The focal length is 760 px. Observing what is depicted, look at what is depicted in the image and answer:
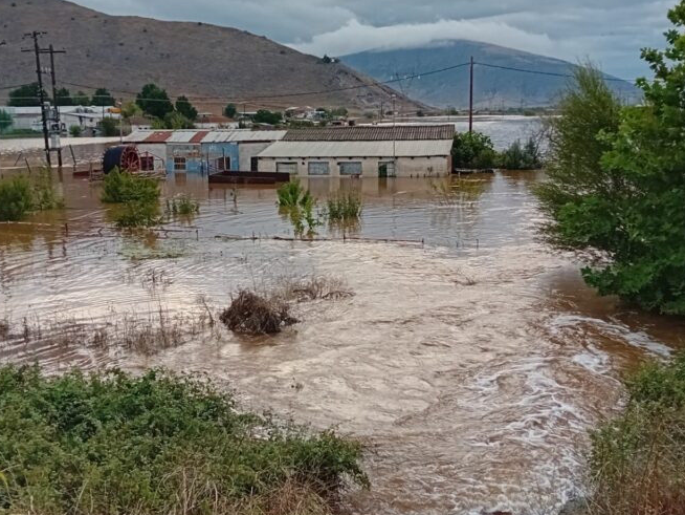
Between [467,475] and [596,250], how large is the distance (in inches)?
577

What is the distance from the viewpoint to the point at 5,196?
102 ft

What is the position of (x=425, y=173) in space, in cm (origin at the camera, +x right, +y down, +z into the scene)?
(546, -554, 5012)

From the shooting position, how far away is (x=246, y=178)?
1913 inches

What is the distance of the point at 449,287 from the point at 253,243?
28.8 ft

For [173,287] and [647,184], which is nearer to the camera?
[647,184]

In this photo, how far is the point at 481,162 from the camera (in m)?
54.2

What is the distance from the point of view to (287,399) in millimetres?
10852

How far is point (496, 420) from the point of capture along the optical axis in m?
10.1

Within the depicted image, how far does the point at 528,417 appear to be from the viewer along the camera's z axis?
10231mm

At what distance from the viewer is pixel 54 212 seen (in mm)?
34260

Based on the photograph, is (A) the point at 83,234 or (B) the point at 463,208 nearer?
(A) the point at 83,234

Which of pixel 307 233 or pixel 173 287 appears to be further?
pixel 307 233

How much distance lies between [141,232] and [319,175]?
24.5m

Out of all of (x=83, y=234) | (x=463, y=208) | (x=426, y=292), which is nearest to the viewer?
(x=426, y=292)

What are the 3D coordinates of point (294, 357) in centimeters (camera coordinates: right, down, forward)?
(-81, 168, 1285)

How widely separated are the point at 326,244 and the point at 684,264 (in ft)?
42.5

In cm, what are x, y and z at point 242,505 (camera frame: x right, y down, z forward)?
(-75, 184, 565)

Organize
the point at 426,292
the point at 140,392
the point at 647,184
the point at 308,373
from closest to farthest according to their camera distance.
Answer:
the point at 140,392 → the point at 308,373 → the point at 647,184 → the point at 426,292

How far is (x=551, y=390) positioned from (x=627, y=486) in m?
5.32

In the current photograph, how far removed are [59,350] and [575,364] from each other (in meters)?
8.86

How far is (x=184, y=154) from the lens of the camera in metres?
54.5

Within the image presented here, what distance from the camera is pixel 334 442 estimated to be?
7.62m
